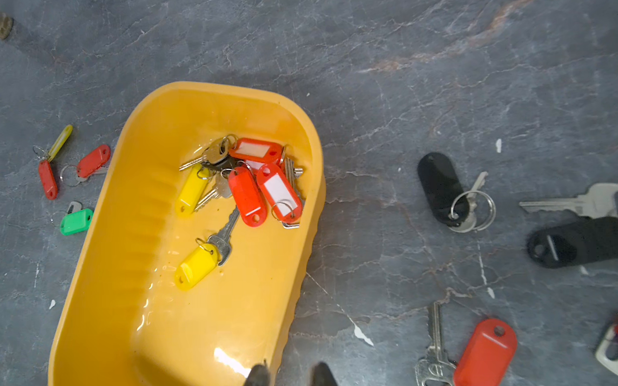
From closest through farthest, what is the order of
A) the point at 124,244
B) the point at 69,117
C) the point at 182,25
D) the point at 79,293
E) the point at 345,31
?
the point at 79,293 → the point at 124,244 → the point at 345,31 → the point at 182,25 → the point at 69,117

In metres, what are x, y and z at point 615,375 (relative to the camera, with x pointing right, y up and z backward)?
(0.166, -0.093, -0.158)

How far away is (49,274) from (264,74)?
31.6 centimetres

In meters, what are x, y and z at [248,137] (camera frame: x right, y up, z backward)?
(-0.054, 0.045, -0.245)

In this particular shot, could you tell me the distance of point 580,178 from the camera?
182mm

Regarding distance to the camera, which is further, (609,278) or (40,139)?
(40,139)

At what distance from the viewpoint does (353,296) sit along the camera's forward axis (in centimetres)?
20.1

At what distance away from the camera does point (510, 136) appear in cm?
19.7

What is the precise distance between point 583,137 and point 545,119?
0.072 feet

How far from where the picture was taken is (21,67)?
1.262 ft

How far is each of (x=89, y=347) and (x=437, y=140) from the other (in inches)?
12.15

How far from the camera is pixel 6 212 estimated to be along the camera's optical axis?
33.3 centimetres

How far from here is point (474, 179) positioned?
19.7 cm

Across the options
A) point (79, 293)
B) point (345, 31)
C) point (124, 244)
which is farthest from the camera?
point (345, 31)

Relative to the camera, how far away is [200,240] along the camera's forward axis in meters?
0.24

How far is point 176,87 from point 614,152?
0.927ft

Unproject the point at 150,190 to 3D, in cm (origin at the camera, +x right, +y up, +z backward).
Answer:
(-13.9, 0.1, -23.6)

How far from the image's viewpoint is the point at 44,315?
280mm

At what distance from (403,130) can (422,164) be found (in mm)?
29

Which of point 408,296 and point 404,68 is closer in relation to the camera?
point 408,296

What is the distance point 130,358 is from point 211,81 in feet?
0.83

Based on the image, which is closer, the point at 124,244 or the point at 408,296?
the point at 408,296

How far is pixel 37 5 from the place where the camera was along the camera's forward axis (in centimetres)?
40.4
